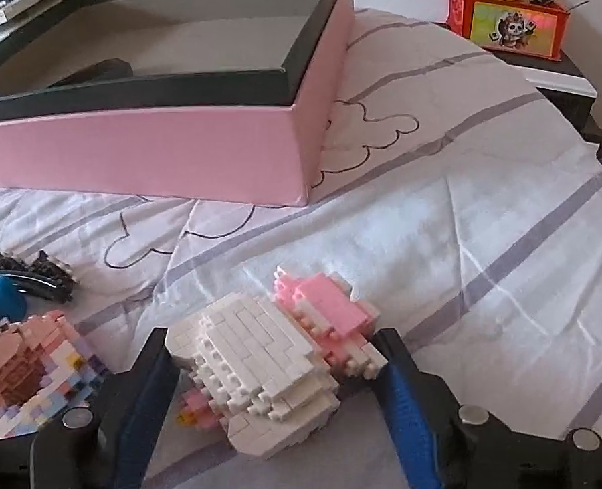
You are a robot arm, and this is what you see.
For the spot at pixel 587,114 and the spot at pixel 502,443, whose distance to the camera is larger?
the spot at pixel 587,114
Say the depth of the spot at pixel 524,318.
4.8 in
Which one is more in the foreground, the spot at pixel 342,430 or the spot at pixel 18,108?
the spot at pixel 342,430
